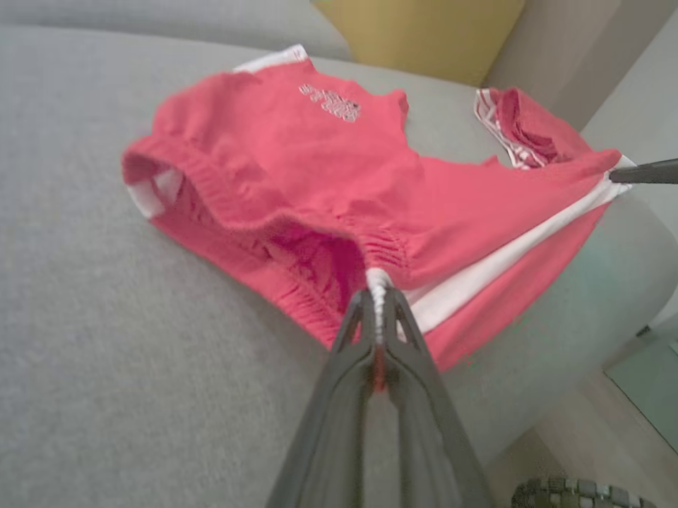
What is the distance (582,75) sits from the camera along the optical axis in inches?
26.63

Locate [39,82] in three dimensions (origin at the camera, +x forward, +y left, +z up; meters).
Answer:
(0.268, 0.217, 0.125)

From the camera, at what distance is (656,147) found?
0.714m

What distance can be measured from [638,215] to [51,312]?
0.667 meters

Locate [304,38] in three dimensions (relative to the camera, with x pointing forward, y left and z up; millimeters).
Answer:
(647, 61, 392)

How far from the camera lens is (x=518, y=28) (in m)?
0.766

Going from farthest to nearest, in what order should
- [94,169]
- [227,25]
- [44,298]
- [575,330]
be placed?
[227,25], [575,330], [94,169], [44,298]

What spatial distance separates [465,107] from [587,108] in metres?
0.513

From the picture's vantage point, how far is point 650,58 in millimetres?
700

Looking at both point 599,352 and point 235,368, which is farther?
point 599,352

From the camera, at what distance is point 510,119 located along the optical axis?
1.440 ft

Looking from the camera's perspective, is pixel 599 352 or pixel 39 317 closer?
pixel 39 317

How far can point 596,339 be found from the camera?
286mm

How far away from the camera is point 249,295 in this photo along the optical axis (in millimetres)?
199

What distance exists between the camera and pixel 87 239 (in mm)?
191

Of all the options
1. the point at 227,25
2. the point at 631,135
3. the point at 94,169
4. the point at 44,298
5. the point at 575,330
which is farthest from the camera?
the point at 631,135

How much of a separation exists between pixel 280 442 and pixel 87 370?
9.0 cm

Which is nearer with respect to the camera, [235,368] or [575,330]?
[235,368]

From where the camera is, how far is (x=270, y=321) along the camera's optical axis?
194mm

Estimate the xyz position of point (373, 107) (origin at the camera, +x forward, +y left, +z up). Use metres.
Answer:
(0.358, -0.036, 0.150)

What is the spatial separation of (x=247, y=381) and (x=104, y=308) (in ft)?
0.248

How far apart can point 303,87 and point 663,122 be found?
865 mm

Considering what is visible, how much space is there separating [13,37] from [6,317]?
0.286 metres
